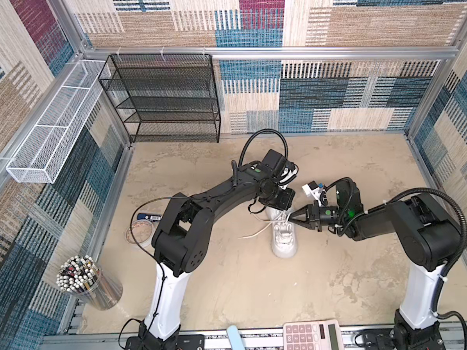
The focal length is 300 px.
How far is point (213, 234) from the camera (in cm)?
95.5
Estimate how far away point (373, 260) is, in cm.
89.7
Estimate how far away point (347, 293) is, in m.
0.837
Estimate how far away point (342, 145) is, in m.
1.185
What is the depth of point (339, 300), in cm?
82.8
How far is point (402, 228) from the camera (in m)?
0.564
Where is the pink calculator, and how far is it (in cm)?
(320, 341), 74.0 cm
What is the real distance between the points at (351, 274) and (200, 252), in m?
0.514
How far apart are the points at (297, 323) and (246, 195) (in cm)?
39.1
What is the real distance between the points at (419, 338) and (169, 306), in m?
0.547
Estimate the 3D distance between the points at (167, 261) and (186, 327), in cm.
32.5
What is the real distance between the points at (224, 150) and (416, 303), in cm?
82.6
